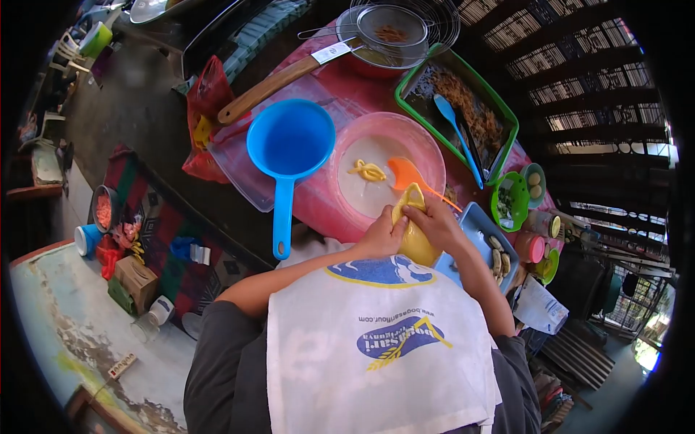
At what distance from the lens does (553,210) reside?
579mm

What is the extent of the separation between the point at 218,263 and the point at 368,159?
3.745 ft

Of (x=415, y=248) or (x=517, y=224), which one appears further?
(x=517, y=224)

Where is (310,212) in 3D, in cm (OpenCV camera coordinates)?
(-7.2, -1.5, 46.1)

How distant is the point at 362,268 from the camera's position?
0.774 feet

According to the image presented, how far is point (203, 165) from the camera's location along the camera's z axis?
0.438 meters

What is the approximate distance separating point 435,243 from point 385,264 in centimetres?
10.9

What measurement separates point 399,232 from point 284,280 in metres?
0.173

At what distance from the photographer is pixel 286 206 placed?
1.048 ft

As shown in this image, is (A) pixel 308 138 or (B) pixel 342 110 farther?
(B) pixel 342 110

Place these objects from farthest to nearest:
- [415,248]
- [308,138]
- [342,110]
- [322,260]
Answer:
[342,110] > [308,138] > [415,248] > [322,260]

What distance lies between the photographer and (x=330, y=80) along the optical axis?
0.447m

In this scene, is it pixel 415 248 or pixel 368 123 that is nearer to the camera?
pixel 415 248

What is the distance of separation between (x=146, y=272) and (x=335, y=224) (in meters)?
1.540

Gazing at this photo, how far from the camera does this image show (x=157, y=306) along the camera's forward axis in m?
1.036

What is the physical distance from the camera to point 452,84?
0.473 metres

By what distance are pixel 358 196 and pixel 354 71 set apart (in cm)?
30.6

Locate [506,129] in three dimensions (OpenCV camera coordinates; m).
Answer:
(0.488, -0.275, 0.502)

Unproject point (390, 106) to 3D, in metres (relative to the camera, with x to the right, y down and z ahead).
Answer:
(0.110, -0.281, 0.491)

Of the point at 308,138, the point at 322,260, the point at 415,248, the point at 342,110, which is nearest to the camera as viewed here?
the point at 322,260

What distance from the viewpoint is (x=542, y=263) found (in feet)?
1.814

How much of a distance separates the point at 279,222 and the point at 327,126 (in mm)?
176

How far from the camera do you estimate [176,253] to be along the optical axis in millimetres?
1090
